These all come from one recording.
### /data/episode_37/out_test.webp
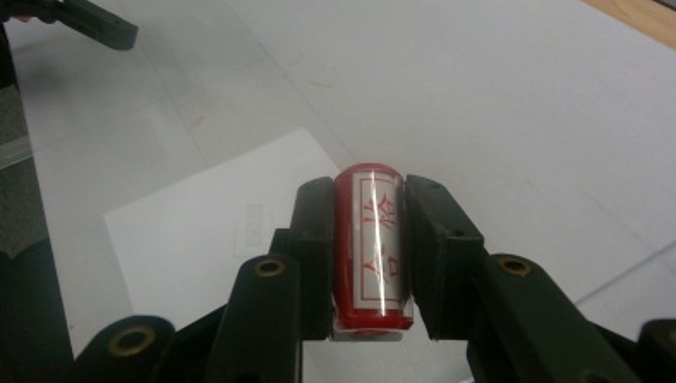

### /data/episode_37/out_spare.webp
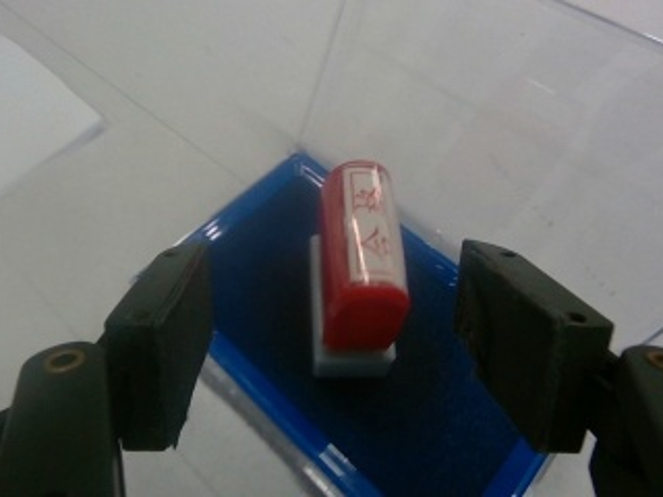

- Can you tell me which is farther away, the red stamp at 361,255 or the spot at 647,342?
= spot at 647,342
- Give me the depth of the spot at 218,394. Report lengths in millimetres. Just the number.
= 152
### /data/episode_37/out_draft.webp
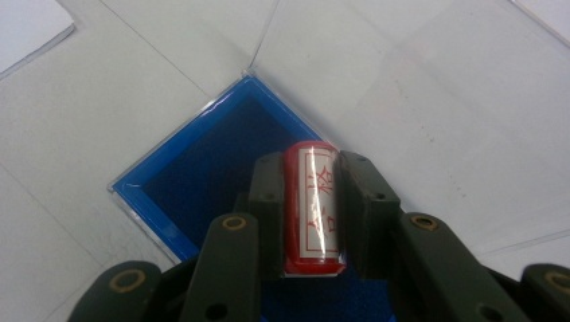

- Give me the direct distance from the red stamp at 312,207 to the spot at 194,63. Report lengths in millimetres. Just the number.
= 118
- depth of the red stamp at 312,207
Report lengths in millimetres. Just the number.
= 86
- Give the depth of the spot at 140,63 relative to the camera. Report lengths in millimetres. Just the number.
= 158
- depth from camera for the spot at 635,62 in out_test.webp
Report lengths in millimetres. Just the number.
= 319
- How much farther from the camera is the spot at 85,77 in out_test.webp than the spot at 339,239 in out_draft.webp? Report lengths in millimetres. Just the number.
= 232
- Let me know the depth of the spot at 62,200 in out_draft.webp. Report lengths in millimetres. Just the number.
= 134
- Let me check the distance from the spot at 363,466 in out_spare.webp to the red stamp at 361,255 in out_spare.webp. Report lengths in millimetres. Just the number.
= 62
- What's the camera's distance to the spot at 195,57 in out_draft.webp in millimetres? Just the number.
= 164
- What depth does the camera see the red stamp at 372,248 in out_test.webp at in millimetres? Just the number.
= 85
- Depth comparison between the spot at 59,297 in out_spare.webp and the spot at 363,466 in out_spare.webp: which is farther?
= spot at 59,297 in out_spare.webp
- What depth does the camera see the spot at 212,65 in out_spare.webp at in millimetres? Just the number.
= 237
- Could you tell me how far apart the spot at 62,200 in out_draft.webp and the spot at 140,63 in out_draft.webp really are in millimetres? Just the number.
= 79
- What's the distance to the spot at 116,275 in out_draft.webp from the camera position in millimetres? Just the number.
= 59
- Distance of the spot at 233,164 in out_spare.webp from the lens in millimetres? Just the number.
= 203
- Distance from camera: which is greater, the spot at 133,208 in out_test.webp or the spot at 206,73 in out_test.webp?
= spot at 206,73 in out_test.webp
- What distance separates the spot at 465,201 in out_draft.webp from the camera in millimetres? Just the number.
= 163
